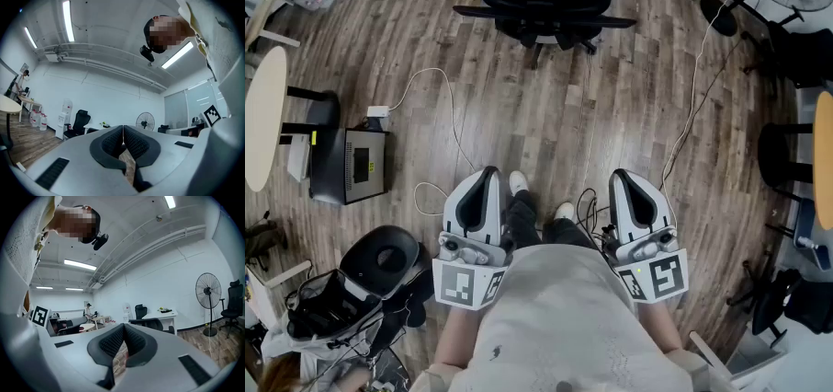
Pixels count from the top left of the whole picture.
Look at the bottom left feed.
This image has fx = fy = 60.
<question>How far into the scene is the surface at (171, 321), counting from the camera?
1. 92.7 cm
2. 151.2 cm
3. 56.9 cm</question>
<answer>2</answer>
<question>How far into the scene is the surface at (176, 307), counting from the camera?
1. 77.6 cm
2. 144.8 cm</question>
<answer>2</answer>
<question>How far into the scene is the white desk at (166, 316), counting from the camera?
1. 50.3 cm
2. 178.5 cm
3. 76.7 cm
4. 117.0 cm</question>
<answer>4</answer>
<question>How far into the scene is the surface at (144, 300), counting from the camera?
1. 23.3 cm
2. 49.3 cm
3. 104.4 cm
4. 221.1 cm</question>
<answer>4</answer>
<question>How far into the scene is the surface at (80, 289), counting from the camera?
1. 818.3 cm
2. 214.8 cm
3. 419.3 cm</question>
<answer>3</answer>
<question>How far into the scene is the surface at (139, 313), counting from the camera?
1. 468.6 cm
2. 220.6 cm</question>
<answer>2</answer>
